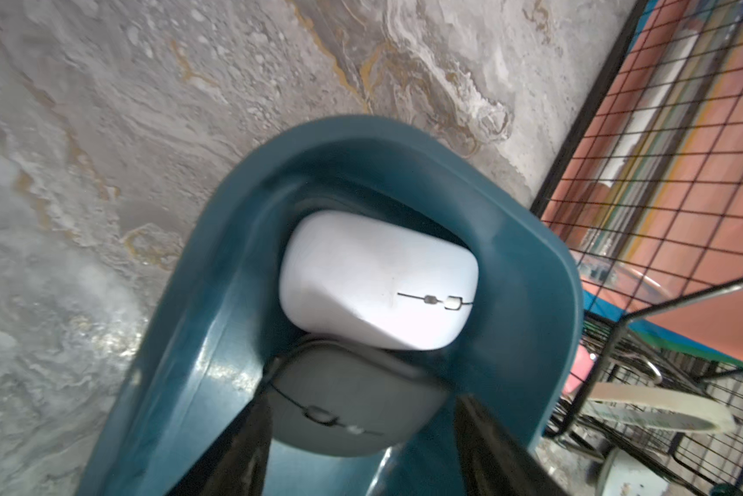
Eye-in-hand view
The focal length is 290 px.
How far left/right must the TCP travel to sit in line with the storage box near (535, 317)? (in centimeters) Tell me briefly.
Best guess: 8 centimeters to the right.

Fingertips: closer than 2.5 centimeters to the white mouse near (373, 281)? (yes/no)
no

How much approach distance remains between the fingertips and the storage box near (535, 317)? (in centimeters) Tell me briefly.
Approx. 5 centimeters.

